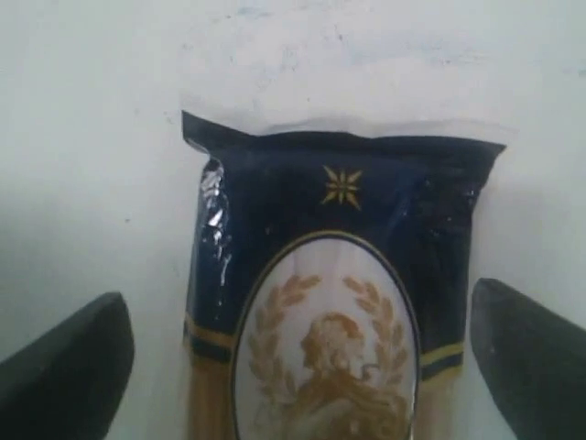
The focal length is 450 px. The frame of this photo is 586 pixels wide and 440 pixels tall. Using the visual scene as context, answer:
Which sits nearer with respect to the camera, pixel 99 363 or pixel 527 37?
pixel 99 363

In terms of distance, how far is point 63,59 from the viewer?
0.16m

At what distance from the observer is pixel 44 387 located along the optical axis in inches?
3.25

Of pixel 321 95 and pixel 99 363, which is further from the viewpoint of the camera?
pixel 321 95

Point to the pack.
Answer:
(320, 230)

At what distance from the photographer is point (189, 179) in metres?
0.15

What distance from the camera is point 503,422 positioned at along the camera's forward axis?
14.9cm

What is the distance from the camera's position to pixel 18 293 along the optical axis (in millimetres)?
149

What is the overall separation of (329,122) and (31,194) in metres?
0.10

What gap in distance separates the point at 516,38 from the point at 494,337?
0.11m

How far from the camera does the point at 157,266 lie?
5.93 inches

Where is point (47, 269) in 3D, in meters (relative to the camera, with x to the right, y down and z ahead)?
(-0.080, 0.023, 0.150)

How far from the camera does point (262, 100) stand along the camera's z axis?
0.16 metres

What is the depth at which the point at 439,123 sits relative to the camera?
0.517 feet

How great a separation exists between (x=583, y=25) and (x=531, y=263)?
87 millimetres

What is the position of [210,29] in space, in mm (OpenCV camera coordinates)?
(-28, -60, 159)
